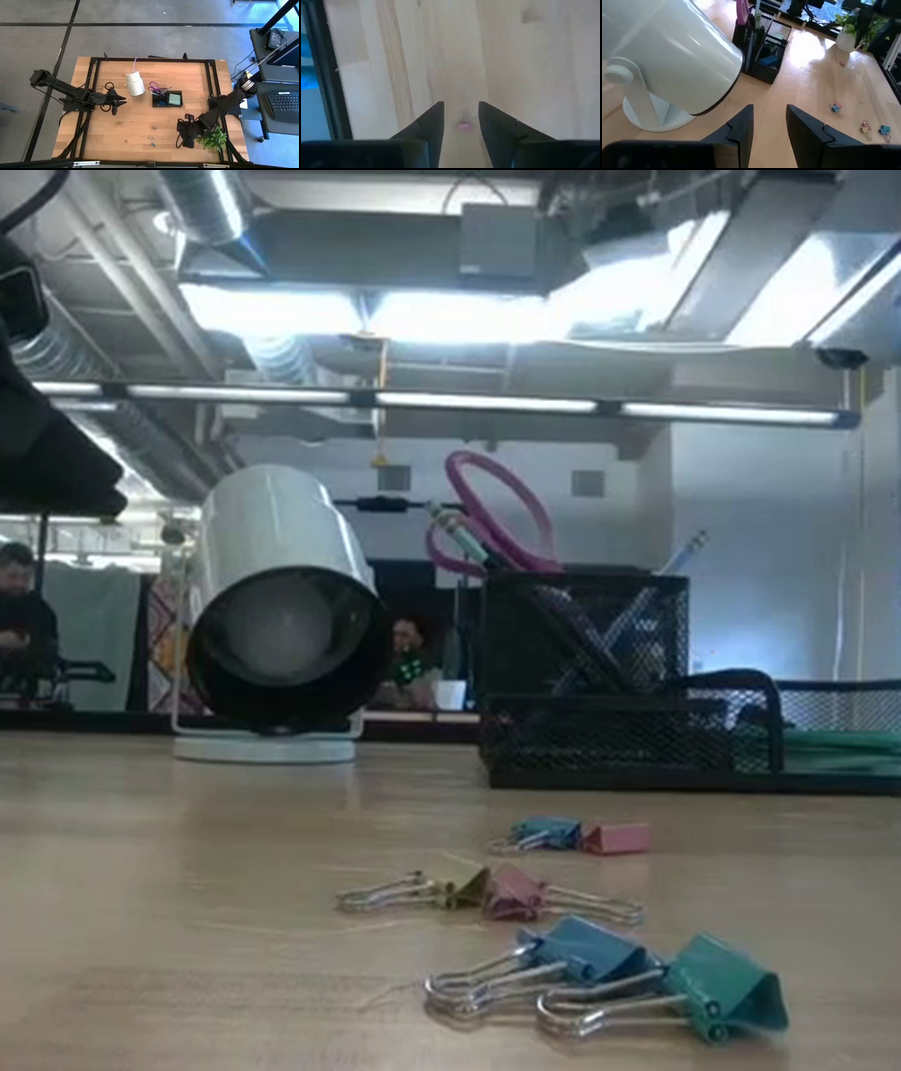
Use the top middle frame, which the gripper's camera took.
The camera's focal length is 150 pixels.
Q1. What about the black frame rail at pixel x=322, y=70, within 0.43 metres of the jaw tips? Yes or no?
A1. yes

